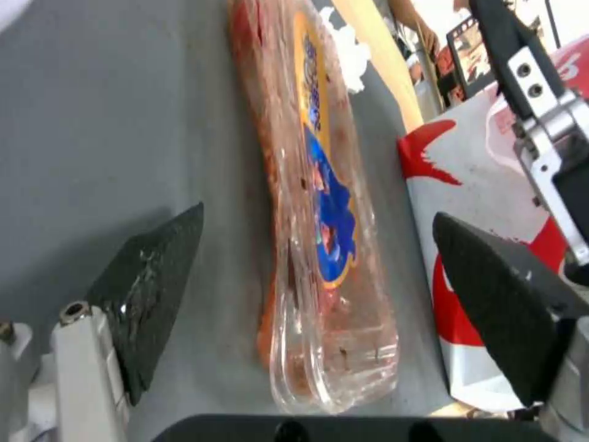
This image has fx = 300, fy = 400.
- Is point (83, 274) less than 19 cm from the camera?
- Yes
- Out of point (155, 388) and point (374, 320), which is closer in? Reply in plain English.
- The closer one is point (155, 388).
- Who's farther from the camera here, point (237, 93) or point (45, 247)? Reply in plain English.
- I think point (237, 93).
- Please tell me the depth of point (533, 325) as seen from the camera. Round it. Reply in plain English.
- 8 cm or so.
